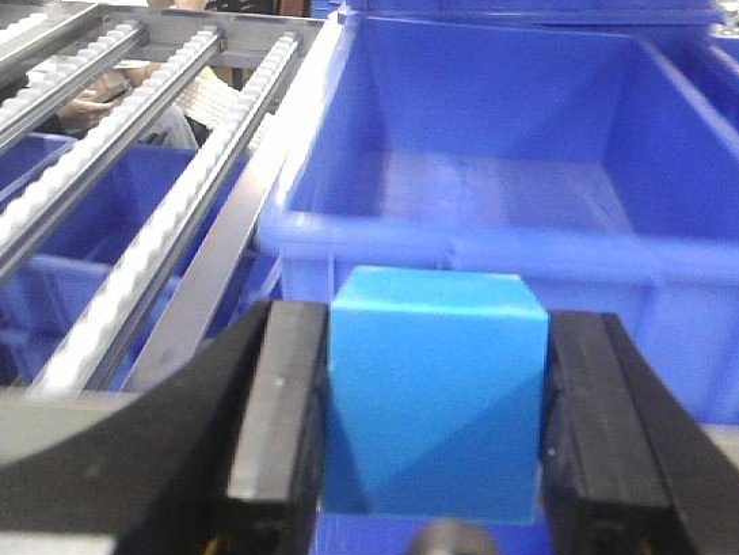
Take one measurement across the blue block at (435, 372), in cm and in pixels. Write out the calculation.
Physical size ≈ 3.9 cm
Opposite edges: (428, 516), (441, 274)
Size in the image = sqrt((441 - 428)^2 + (516 - 274)^2) = 242 px
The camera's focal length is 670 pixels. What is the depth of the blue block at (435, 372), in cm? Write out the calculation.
Distance from the camera = focal length * physical size / size in the image = 670 * 3.9 / 242 = 10.8 cm
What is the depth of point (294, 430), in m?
0.085
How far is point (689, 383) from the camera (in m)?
0.445
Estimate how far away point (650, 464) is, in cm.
7.7
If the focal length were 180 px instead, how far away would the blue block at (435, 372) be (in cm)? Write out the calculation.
Distance from the camera = focal length * physical size / size in the image = 180 * 3.9 / 242 = 2.9 cm
